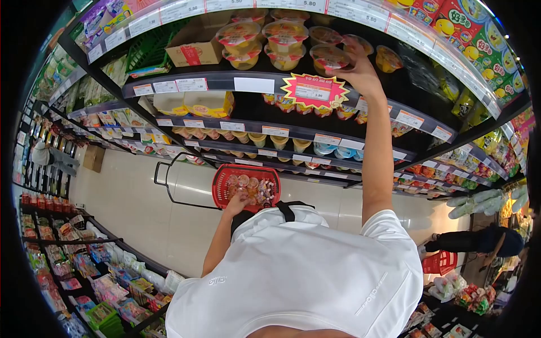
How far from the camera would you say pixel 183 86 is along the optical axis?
368 mm

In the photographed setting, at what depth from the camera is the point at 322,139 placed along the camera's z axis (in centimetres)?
59.6

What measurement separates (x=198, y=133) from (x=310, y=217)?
0.642 m

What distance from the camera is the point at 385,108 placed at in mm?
288

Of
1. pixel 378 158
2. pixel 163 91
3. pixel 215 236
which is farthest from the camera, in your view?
pixel 215 236

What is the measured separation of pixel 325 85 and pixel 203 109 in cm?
39.0

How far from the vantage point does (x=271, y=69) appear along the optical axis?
36.0 cm

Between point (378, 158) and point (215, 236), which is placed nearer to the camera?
point (378, 158)

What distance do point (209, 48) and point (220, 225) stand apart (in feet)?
1.745

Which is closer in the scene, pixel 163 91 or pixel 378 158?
pixel 378 158

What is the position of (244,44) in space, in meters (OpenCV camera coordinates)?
(-0.065, -0.255, 0.280)

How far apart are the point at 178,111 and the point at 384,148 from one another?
66.9cm

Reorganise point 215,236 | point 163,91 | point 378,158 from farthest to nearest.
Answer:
1. point 215,236
2. point 163,91
3. point 378,158

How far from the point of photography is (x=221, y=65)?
0.368 metres

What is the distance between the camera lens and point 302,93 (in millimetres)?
366

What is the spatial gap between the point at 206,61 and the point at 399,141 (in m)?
0.726

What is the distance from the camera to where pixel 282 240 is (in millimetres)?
346

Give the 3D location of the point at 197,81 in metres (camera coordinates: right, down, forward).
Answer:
(-0.197, -0.220, 0.360)

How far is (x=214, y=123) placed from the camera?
0.603 meters

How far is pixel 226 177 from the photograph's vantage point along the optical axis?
49.92 inches

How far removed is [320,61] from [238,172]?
3.412 feet

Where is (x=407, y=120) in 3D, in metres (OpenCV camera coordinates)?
(0.352, -0.132, 0.352)
